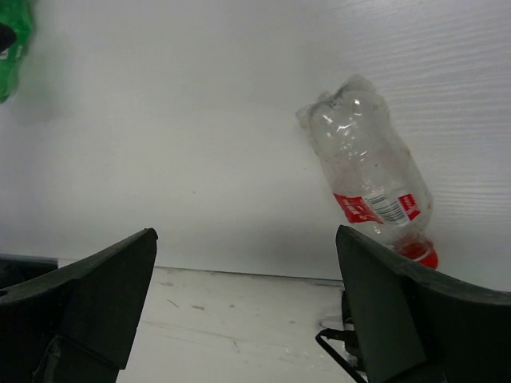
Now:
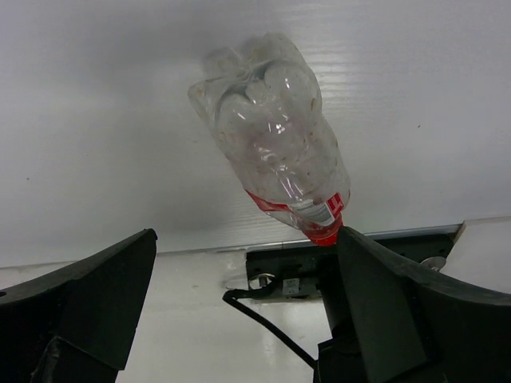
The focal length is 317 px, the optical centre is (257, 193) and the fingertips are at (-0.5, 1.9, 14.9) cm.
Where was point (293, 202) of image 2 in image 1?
[367, 193]
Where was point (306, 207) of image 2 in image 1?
[378, 199]
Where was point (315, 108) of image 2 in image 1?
[378, 111]
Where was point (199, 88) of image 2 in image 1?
[302, 108]
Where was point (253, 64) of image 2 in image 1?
[337, 91]
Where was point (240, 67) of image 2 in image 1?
[330, 95]
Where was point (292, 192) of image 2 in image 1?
[364, 184]
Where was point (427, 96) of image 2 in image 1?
out of view
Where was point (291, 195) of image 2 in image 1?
[364, 186]
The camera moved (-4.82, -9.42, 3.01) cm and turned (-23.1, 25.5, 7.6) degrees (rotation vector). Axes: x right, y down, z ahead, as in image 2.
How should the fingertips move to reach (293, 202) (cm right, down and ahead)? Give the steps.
Match in image 1: (367, 193)
Lens distortion: small
With the camera's turn undone = (367, 193) rotated by (23.1, -25.5, -7.6) degrees = (213, 54)
Shift in y = 54 − 202 = -148 px
Pixels from centre = 54 − 193 = -139 px
Depth = (focal length × move down − pixels from centre × move ahead) ÷ shift = (317 × (-9.42) − (-139) × 3.01) ÷ (-148) = (-2986.14 − (-418.39)) ÷ (-148) = -2567.75 ÷ (-148) = 17.3 cm
Right of the camera = (x − centre x) × depth ÷ focal length = (293 − 257) × 17.3 ÷ 317 = 2.0 cm
Down from the camera = (y − centre y) × depth ÷ focal length = (202 − 193) × 17.3 ÷ 317 = 0.5 cm
From the fingertips = (right, down, depth) − fingertips = (2.0, 0.5, 17.3) − (-0.5, 1.9, 14.9) = (2.5, -1.4, 2.4) cm
Between the fingers? no
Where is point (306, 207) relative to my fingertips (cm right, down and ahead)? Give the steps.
Match in image 1: (378, 199)
Lens distortion: small
With the camera's turn undone = (378, 199) rotated by (23.1, -25.5, -7.6) degrees = (224, 60)
Shift in y = 60 − 207 = -147 px
Pixels from centre = 60 − 193 = -133 px
Depth = (focal length × move down − pixels from centre × move ahead) ÷ shift = (317 × (-9.42) − (-133) × 3.01) ÷ (-147) = (-2986.14 − (-400.33)) ÷ (-147) = -2585.81 ÷ (-147) = 17.6 cm
Right of the camera = (x − centre x) × depth ÷ focal length = (306 − 257) × 17.6 ÷ 317 = 2.7 cm
Down from the camera = (y − centre y) × depth ÷ focal length = (207 − 193) × 17.6 ÷ 317 = 0.8 cm
From the fingertips = (right, down, depth) − fingertips = (2.7, 0.8, 17.6) − (-0.5, 1.9, 14.9) = (3.2, -1.1, 2.7) cm
Between the fingers? no
